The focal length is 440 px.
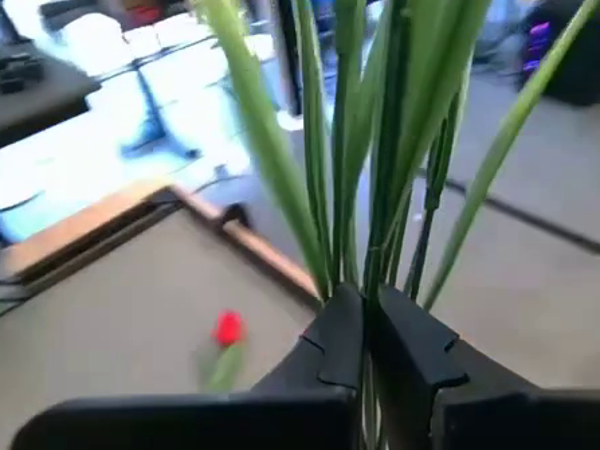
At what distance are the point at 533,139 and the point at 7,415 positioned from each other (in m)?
2.620

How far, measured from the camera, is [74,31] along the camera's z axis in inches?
101.90

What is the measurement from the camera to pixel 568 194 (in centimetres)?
204.3

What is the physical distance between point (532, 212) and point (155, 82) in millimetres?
2968

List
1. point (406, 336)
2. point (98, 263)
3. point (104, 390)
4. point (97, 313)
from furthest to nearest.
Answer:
point (98, 263), point (97, 313), point (104, 390), point (406, 336)

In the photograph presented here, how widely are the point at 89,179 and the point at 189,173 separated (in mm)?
596

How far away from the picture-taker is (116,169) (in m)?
2.675

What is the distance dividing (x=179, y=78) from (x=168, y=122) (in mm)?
737

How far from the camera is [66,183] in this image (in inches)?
103.88

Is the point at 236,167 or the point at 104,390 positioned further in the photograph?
the point at 236,167

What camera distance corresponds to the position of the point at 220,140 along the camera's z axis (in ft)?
9.208

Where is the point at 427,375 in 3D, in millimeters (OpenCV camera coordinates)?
(19, 22, 62)

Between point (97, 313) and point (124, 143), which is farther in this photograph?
point (124, 143)

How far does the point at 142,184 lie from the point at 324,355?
36.06 inches

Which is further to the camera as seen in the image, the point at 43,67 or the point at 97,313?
the point at 43,67

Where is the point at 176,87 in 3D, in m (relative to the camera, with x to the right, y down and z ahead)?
(-0.952, -1.065, 3.463)

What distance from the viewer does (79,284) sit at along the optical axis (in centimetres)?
72.9

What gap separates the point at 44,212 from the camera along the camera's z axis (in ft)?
8.025

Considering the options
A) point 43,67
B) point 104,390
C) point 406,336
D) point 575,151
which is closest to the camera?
point 406,336

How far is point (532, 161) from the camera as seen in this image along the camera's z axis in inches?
89.20

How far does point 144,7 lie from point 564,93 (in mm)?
2487

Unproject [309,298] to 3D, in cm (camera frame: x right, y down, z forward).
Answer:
(1.5, 10.6, 62.7)

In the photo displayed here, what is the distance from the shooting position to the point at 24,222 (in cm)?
239.7
